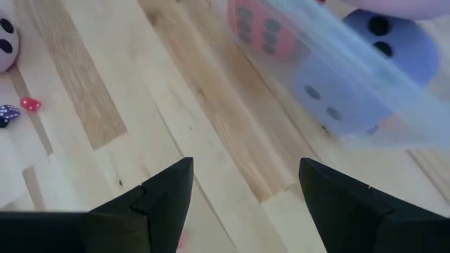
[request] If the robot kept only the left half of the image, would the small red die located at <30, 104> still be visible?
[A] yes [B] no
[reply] A
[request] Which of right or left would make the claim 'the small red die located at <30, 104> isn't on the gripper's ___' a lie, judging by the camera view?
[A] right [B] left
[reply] B
